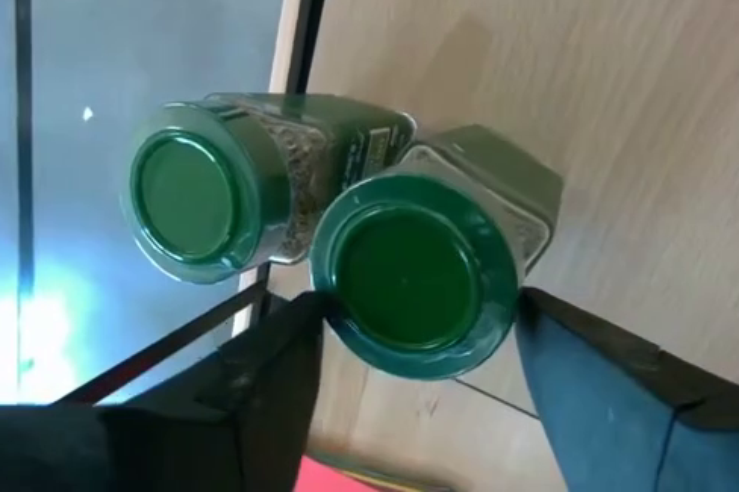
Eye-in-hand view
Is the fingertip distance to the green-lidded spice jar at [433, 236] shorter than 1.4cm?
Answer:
Nope.
